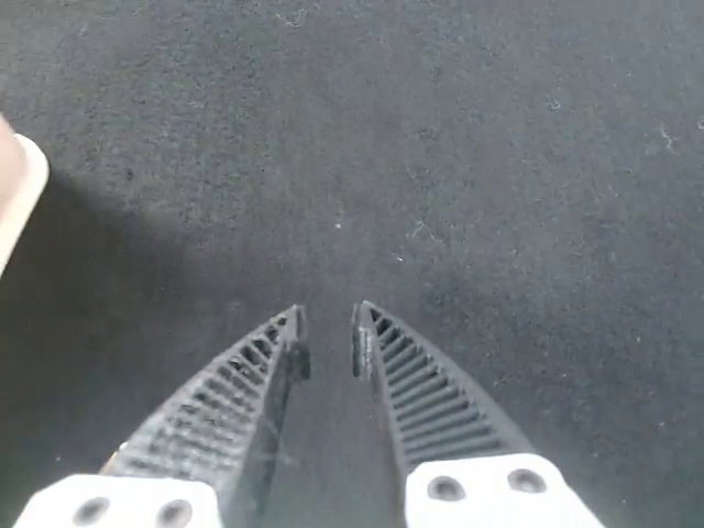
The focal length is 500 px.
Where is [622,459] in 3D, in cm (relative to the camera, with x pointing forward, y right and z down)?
(16.9, 9.3, 6.8)

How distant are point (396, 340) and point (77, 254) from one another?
0.145 metres

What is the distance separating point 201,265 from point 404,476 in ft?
0.446

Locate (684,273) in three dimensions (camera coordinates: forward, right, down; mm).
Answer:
(187, 127, 6)

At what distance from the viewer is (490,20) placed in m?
0.223

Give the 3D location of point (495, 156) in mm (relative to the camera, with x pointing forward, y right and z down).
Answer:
(205, 62, -41)

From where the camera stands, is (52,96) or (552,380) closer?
(552,380)

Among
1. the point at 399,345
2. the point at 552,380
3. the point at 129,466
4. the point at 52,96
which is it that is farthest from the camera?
the point at 52,96

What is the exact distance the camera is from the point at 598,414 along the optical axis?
0.569 feet

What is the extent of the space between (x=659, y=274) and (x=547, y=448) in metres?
0.078

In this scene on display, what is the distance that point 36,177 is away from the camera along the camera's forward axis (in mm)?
203

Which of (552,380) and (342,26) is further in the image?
(342,26)

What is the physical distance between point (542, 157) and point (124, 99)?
18.1cm

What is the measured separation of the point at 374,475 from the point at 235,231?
0.105 m

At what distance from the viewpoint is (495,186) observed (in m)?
0.201

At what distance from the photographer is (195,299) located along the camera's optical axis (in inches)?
7.56

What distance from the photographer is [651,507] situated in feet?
0.537

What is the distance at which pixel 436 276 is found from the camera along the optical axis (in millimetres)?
191

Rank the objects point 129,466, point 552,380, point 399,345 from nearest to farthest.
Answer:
1. point 129,466
2. point 399,345
3. point 552,380

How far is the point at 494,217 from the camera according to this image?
0.197 m

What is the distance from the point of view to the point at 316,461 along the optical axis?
17.2cm

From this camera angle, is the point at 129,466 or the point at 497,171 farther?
the point at 497,171

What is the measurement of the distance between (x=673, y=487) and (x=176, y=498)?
167mm
